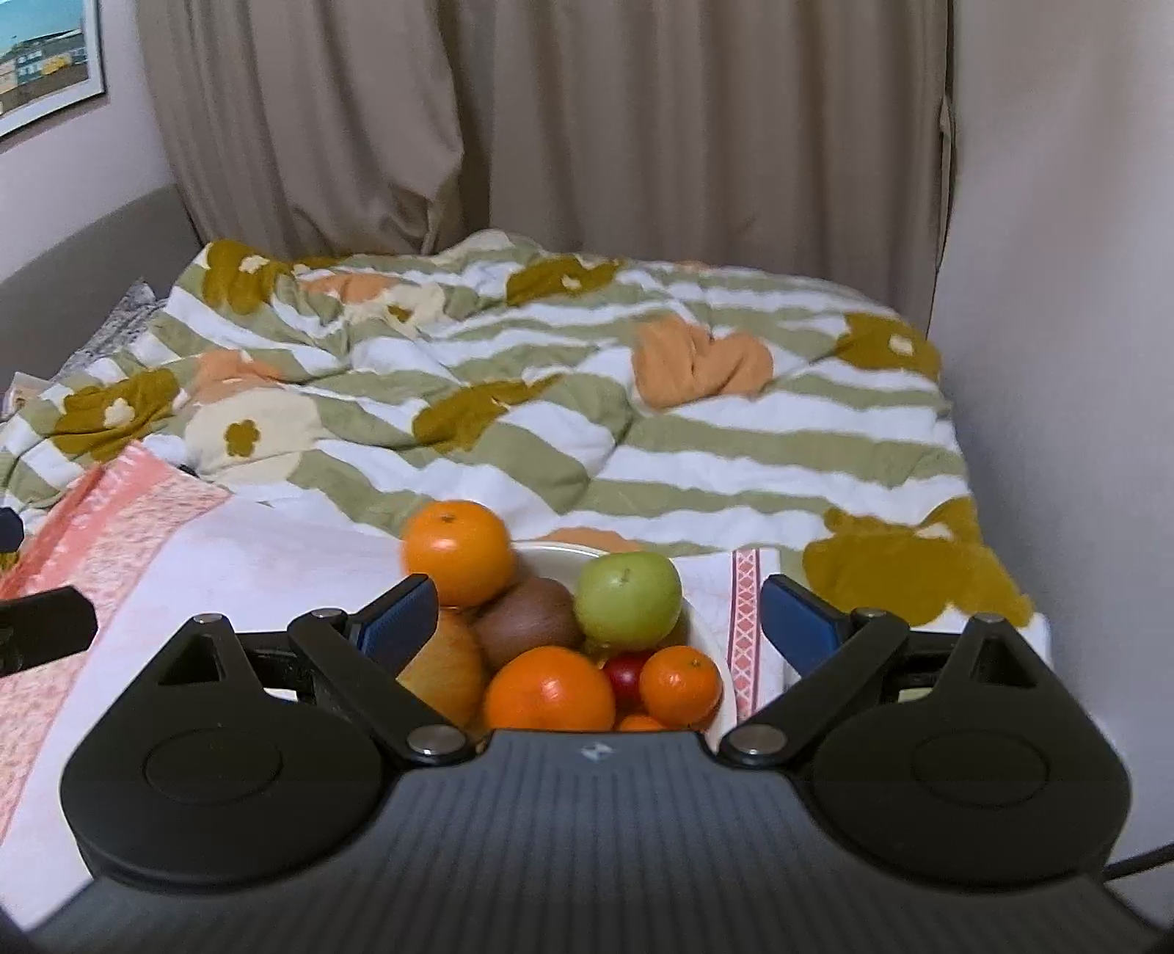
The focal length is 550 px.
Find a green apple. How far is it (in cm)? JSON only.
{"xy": [625, 594], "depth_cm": 24.7}
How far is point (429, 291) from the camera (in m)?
1.061
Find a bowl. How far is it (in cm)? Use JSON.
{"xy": [556, 561], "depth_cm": 30.6}
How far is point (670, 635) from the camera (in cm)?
26.8
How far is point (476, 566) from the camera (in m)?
0.260
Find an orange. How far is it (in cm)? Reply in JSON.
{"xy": [454, 541], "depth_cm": 26.1}
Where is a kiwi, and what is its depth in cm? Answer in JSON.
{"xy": [532, 614], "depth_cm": 26.3}
